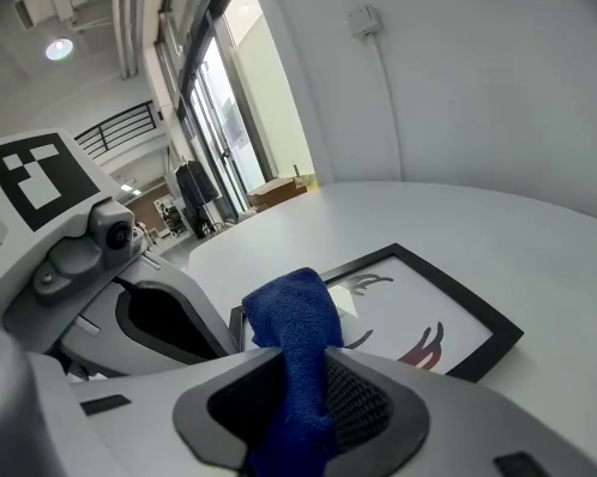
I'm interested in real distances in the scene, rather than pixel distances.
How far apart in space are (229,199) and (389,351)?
116.50 inches

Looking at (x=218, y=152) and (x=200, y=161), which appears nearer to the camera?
(x=218, y=152)

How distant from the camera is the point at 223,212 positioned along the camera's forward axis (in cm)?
336.2

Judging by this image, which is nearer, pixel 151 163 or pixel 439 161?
pixel 439 161

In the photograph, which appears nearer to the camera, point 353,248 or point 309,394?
point 309,394

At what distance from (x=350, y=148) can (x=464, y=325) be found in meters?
0.639

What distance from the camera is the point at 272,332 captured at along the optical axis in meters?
0.107

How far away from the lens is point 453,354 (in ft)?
0.254

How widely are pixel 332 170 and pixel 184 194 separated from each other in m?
2.735

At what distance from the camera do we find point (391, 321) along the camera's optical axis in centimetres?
11.7

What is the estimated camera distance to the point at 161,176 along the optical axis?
3684 millimetres

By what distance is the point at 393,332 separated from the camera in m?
0.109

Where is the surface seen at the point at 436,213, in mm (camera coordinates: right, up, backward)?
(222, 44, -250)

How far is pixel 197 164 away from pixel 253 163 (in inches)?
54.90

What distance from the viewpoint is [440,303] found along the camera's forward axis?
11.2 centimetres

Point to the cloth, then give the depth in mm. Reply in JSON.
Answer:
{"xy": [294, 348], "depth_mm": 95}

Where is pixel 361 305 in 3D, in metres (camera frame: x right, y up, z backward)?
(0.053, -0.055, -0.141)

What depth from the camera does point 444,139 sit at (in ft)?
1.161
